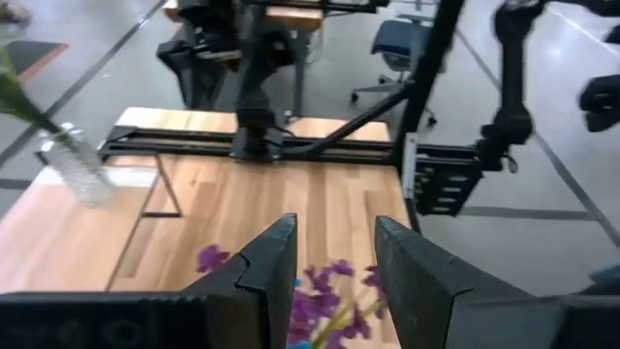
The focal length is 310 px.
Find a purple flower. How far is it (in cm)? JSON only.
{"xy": [211, 257], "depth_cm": 60.7}
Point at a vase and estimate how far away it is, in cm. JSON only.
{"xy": [70, 155], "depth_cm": 43.6}
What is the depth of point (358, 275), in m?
0.602
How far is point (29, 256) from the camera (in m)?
0.429
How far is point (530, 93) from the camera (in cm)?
293.9
